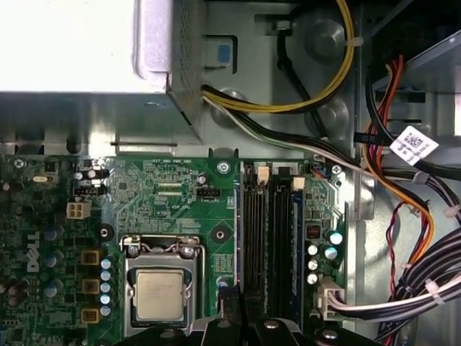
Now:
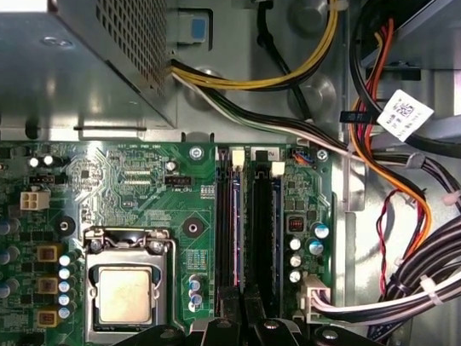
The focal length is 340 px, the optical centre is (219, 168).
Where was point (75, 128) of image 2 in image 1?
[112, 143]
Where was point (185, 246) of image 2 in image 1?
[213, 251]
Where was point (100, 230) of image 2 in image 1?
[137, 237]
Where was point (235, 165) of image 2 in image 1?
[260, 180]
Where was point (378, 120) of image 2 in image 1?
[390, 147]
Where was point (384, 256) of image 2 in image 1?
[393, 262]
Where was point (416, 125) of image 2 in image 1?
[423, 154]
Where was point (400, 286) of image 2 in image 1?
[407, 288]
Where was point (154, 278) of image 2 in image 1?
[186, 279]
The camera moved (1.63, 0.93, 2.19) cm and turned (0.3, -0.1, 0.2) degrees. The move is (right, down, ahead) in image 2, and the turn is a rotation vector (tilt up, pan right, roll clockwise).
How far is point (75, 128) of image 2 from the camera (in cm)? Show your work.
Match in image 1: (112, 143)
Lens distortion: small
Without the rotation = (112, 143) rotated by (-0.3, 0.1, -0.2) degrees = (113, 145)
Disparity in x = 113 − 75 = 38 px
Pixels from centre = 113 − 219 = -106 px
Depth = (focal length × move right − pixels from centre × move ahead) ÷ disparity = (340 × 1.63 − (-106) × 2.19) ÷ 38 = (554.2 − (-232.14)) ÷ 38 = 786.34 ÷ 38 = 20.7 cm
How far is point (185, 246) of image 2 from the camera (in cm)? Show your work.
Match in image 1: (213, 251)
Lens distortion: small
Without the rotation = (213, 251) rotated by (-0.3, 0.1, -0.2) degrees = (214, 253)
Disparity in x = 214 − 185 = 29 px
Pixels from centre = 214 − 219 = -5 px
Depth = (focal length × move right − pixels from centre × move ahead) ÷ disparity = (340 × 1.63 − (-5) × 2.19) ÷ 29 = (554.2 − (-10.95)) ÷ 29 = 565.15 ÷ 29 = 19.5 cm
